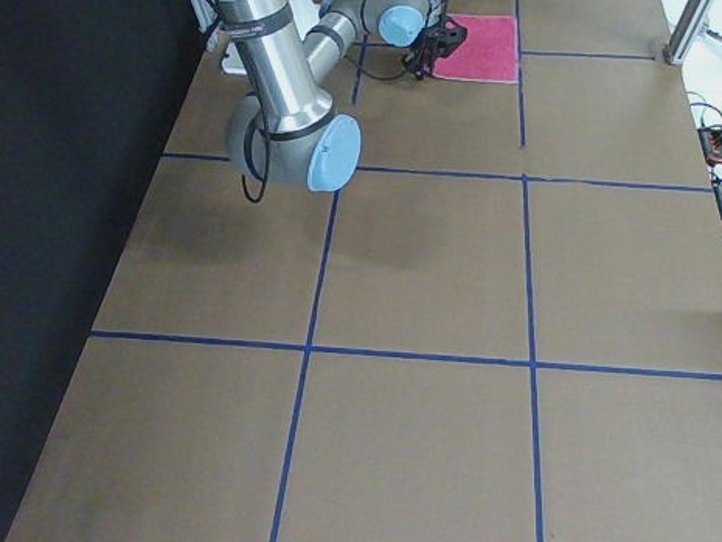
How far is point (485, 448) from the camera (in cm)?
92.7
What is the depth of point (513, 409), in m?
0.96
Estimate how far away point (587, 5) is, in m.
1.57
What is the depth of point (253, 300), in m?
1.07
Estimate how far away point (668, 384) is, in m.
0.98
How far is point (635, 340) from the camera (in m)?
1.03
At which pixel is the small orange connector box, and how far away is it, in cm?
(713, 138), 137.9 cm
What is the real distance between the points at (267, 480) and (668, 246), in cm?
85.1
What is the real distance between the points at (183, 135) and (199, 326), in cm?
47.2
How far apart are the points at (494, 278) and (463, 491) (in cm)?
37.2
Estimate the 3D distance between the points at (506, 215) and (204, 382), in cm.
65.1
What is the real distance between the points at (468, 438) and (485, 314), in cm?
21.9
